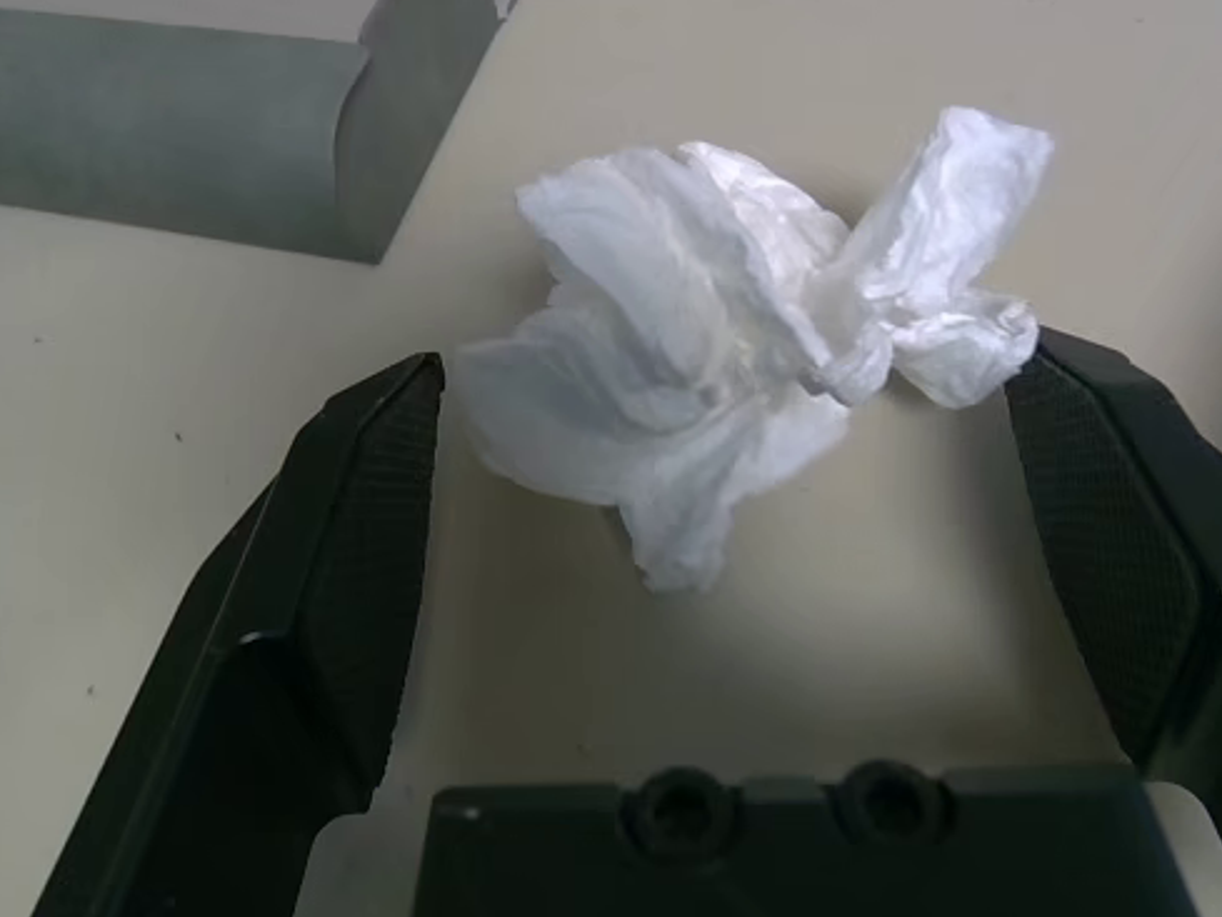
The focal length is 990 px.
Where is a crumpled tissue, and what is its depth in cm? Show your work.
Position in the image: (745, 341)
Edges: (461, 394), (1036, 319)
Size in pixels = √((1036 - 461)² + (394 - 319)²) = 580 px
Real size ≈ 6.8 cm
Depth = focal length · real size / size in pixels = 990 · 6.8 / 580 = 11.6 cm
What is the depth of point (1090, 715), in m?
0.112
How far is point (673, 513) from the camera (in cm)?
11.3
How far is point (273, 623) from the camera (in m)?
0.078
